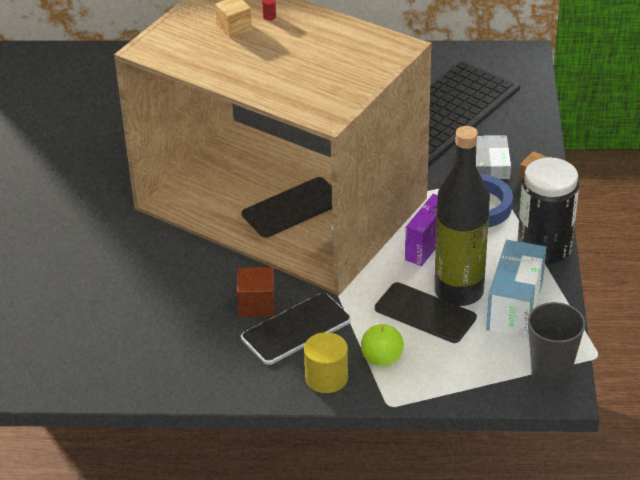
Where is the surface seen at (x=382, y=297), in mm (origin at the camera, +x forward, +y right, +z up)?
(2411, 94, -87)

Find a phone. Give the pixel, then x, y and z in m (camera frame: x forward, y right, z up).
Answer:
[295, 328], at (2.365, -0.036, -0.131)

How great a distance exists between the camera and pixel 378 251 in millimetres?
2499

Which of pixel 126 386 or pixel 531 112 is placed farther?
pixel 531 112

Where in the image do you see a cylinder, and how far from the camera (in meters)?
[326, 362], 2.237 meters

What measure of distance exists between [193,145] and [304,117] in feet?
1.456

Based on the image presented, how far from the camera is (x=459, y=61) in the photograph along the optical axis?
285.3cm

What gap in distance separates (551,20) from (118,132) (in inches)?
31.83

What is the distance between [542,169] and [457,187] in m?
0.195

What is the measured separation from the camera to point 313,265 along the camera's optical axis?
246.8 cm

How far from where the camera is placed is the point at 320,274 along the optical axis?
2.452 meters

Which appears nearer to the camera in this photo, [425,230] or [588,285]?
[425,230]

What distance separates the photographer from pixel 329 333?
227.9 cm

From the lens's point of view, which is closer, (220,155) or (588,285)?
(220,155)

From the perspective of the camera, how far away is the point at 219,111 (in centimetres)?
269.7

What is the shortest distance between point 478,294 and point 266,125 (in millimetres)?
554

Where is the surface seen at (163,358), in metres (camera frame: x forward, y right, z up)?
(2.337, -0.229, -0.174)

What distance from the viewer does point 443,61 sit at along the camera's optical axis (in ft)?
9.443

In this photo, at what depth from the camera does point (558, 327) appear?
227.7 cm
